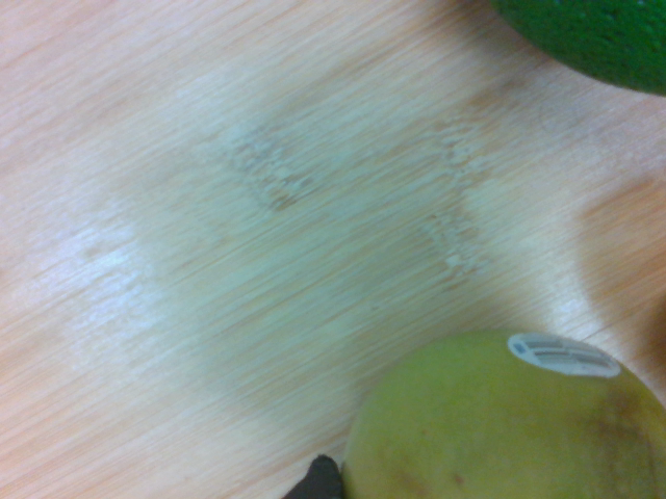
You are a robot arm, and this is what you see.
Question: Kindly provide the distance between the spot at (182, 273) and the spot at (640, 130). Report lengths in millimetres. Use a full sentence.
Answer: The real-world distance between the spot at (182, 273) and the spot at (640, 130) is approximately 137 mm.

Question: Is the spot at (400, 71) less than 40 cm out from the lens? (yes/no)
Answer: yes

